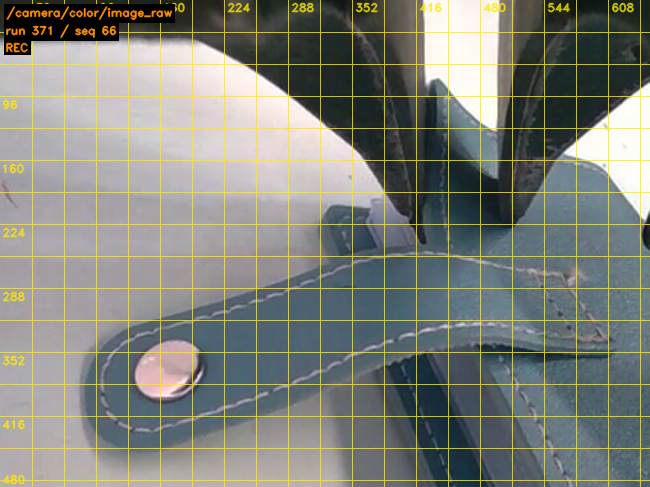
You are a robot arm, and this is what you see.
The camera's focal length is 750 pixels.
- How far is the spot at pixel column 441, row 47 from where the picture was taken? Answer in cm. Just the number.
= 22.8
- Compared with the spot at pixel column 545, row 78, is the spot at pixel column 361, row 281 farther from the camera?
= yes
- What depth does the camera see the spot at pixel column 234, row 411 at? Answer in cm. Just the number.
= 10.4
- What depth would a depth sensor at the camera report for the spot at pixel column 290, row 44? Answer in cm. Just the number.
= 7.1
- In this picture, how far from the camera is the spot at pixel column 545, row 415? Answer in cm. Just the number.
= 10.7
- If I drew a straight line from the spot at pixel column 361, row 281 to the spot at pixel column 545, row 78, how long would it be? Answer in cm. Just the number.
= 4.7
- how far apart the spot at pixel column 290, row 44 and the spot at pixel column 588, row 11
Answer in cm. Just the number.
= 3.7
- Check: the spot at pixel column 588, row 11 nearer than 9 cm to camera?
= yes
